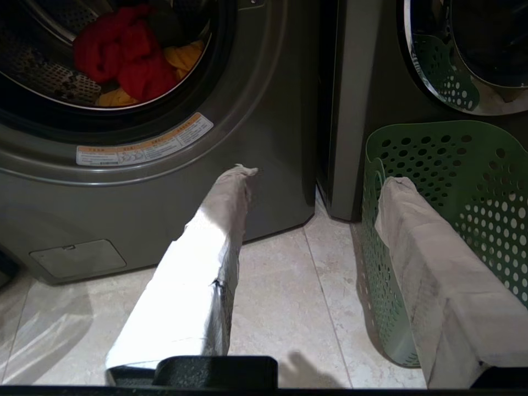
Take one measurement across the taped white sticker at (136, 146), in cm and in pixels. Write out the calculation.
Real size ≈ 23.6 cm
Opposite edges: (77, 163), (213, 125)
Size in the image = √((213 - 77)² + (163 - 125)²) = 141 px
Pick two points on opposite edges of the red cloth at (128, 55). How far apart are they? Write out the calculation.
Real size ≈ 14.9 cm
Opposite edges: (84, 72), (158, 45)
Size in the image = √((158 - 84)² + (72 - 45)²) = 79 px
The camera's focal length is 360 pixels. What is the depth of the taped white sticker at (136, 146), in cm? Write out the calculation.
Distance = focal length · real size / size in the image = 360 · 23.6 / 141 = 60.3 cm
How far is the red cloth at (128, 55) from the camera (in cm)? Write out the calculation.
Distance = focal length · real size / size in the image = 360 · 14.9 / 79 = 67.9 cm
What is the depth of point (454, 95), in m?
0.624
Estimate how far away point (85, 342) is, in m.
0.750
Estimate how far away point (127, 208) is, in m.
0.675
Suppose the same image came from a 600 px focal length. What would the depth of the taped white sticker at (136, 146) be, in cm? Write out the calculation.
Distance = focal length · real size / size in the image = 600 · 23.6 / 141 = 100.4 cm
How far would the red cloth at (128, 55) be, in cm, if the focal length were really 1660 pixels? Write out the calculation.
Distance = focal length · real size / size in the image = 1660 · 14.9 / 79 = 313.1 cm
